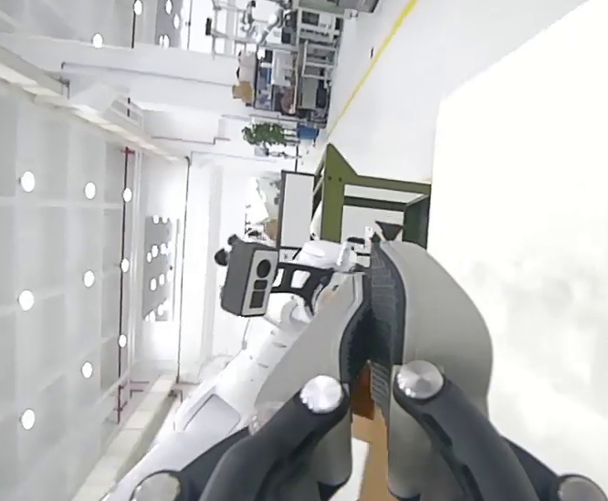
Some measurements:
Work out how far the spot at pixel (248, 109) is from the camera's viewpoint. Approx. 463.2 centimetres.
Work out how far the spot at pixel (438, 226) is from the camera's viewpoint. Approx. 72.3 centimetres.
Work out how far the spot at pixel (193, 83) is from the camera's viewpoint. Approx. 465.2 centimetres.
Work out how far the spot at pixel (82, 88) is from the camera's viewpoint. Approx. 481.2 centimetres.
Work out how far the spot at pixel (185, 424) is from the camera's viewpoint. Approx. 65.0 centimetres.
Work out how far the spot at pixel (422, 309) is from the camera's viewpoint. Approx. 9.4 centimetres.
